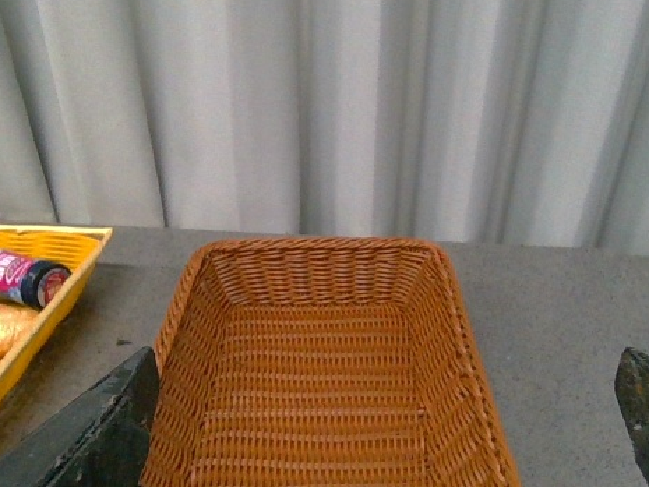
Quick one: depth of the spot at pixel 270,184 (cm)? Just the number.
68.0

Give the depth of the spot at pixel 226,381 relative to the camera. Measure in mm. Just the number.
477

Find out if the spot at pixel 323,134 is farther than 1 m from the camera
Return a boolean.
False

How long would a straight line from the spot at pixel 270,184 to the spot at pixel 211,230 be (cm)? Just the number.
10.5

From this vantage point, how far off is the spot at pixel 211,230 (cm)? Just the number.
72.0

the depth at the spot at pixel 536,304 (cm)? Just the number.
58.5

